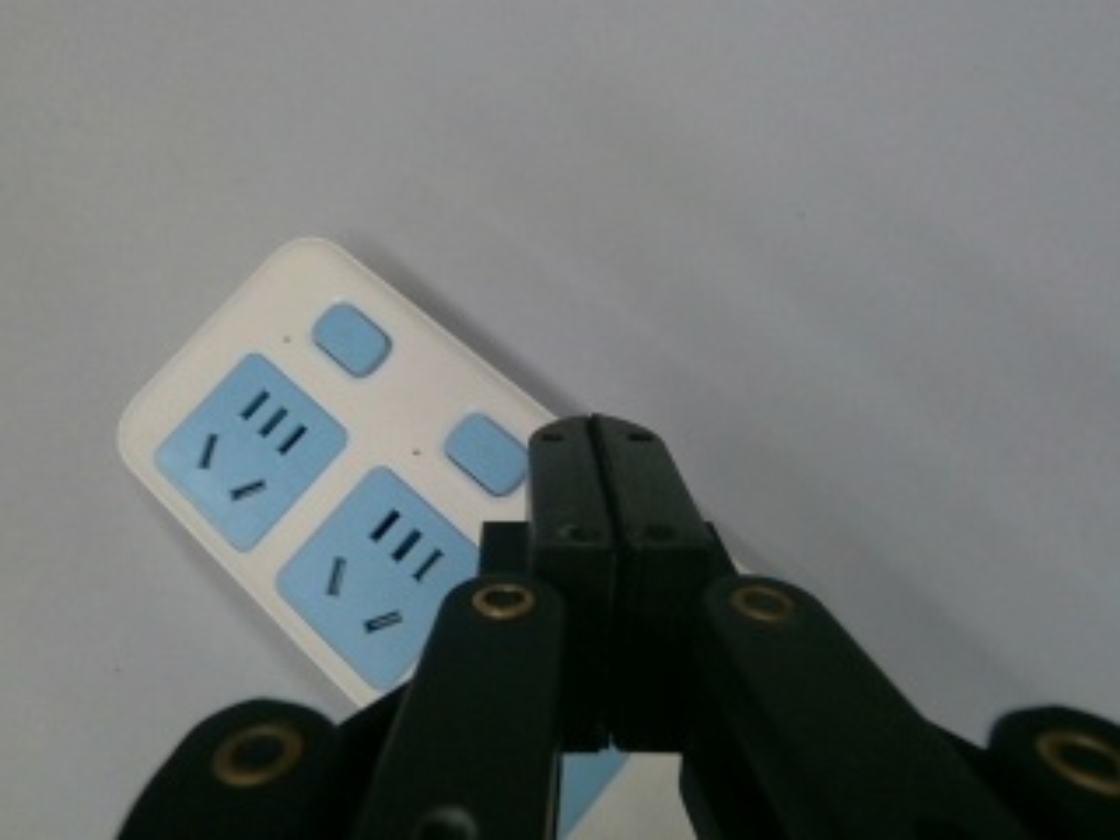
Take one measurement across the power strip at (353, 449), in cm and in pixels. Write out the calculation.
Actual span ~ 7.0 cm
Endpoints: (231, 576), (457, 343)
Span in the image = sqrt((457 - 231)**2 + (576 - 343)**2) = 325 px
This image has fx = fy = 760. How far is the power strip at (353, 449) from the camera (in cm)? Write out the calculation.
Depth = focal length * actual span / span in the image = 760 * 7.0 / 325 = 16.4 cm
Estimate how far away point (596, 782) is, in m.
0.135
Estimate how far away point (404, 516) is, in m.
0.159
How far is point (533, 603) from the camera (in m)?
0.067
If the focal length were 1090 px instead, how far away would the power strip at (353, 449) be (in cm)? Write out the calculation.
Depth = focal length * actual span / span in the image = 1090 * 7.0 / 325 = 23.5 cm
